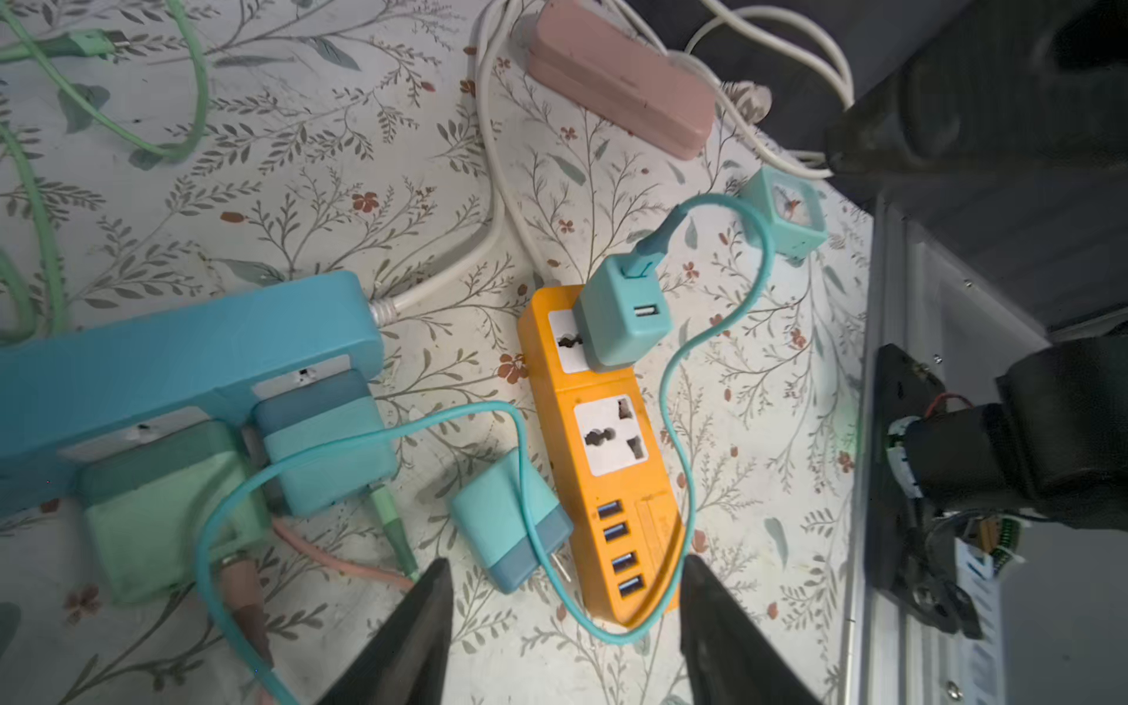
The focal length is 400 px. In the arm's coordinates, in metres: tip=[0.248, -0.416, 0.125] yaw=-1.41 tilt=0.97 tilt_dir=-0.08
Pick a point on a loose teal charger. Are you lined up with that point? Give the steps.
Loose teal charger: at (505, 523)
Where the gripper would land if lowered straight down: (500, 569)
Offset right in the picture ≈ 0.002 m
Offset up in the picture ≈ 0.016 m
Picture right, in the arm's axes = (cos(yaw), sin(yaw)) = (cos(-1.41), sin(-1.41)) = (0.160, -0.987)
Picture up, in the arm's axes = (-sin(yaw), cos(yaw)) = (0.987, 0.160)
Move = offset right · picture right + offset up · picture up = 0.002 · (0.160, -0.987) + 0.016 · (0.987, 0.160) = (0.016, 0.001) m
New position = tip + move = (0.248, -0.416) + (0.016, 0.001) = (0.264, -0.415) m
Length of the move = √(0.016² + 0.001²) = 0.016 m
Lined up (within 0.02 m)? 0.016 < 0.02, so yes
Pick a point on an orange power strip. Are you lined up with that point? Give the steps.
Orange power strip: at (603, 451)
Where the gripper would land if lowered straight down: (500, 569)
Offset right in the picture ≈ 0.047 m
Offset up in the picture ≈ 0.047 m
Picture right, in the arm's axes = (cos(yaw), sin(yaw)) = (cos(-1.41), sin(-1.41)) = (0.160, -0.987)
Picture up, in the arm's axes = (-sin(yaw), cos(yaw)) = (0.987, 0.160)
Move = offset right · picture right + offset up · picture up = 0.047 · (0.160, -0.987) + 0.047 · (0.987, 0.160) = (0.054, -0.039) m
New position = tip + move = (0.248, -0.416) + (0.054, -0.039) = (0.302, -0.455) m
Length of the move = √(0.054² + (-0.039)²) = 0.067 m
Lined up (within 0.02 m)? 0.067 ≥ 0.02, so no
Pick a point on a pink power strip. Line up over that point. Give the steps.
Pink power strip: at (615, 80)
Where the gripper would land if lowered straight down: (500, 569)
Offset right in the picture ≈ 0.067 m
Offset up in the picture ≈ 0.321 m
Picture right, in the arm's axes = (cos(yaw), sin(yaw)) = (cos(-1.41), sin(-1.41)) = (0.160, -0.987)
Picture up, in the arm's axes = (-sin(yaw), cos(yaw)) = (0.987, 0.160)
Move = offset right · picture right + offset up · picture up = 0.067 · (0.160, -0.987) + 0.321 · (0.987, 0.160) = (0.328, -0.015) m
New position = tip + move = (0.248, -0.416) + (0.328, -0.015) = (0.576, -0.431) m
Length of the move = √(0.328² + (-0.015)²) = 0.328 m
Lined up to begin with (within 0.02 m)? 0.328 ≥ 0.02, so no
